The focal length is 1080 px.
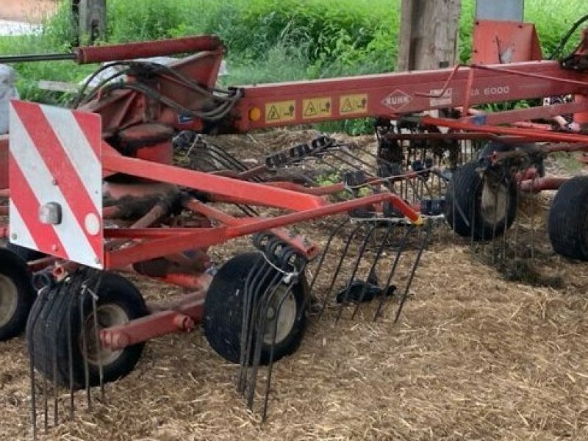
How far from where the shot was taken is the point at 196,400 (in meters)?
4.10

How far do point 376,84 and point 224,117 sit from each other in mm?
887

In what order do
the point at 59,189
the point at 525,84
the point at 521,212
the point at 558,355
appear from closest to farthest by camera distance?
1. the point at 59,189
2. the point at 558,355
3. the point at 525,84
4. the point at 521,212

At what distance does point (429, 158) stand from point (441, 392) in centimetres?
249

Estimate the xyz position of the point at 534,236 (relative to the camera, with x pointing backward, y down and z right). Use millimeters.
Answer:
(-6750, 99, 1500)

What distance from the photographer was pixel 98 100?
4414 millimetres

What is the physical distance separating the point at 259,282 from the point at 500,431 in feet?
3.41

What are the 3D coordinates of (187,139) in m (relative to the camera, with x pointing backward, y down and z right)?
(-5.77, -0.43, -0.57)

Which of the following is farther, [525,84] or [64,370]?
[525,84]

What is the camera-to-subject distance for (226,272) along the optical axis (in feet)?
14.3

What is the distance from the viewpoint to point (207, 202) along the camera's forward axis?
490 centimetres

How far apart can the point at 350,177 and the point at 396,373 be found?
37.5 inches

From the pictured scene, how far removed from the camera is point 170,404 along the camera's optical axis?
4.07m

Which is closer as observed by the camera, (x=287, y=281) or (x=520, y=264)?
(x=287, y=281)

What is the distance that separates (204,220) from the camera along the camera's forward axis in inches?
189

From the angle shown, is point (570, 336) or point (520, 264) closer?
point (570, 336)

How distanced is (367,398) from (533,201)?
3.49m

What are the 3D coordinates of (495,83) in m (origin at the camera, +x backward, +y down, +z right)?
(-5.65, -0.72, 1.05)

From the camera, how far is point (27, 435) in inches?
151

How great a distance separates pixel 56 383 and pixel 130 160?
877 mm

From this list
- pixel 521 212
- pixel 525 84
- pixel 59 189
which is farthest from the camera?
pixel 521 212

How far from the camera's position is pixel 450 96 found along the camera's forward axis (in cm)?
546

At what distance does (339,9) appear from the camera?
1324 centimetres
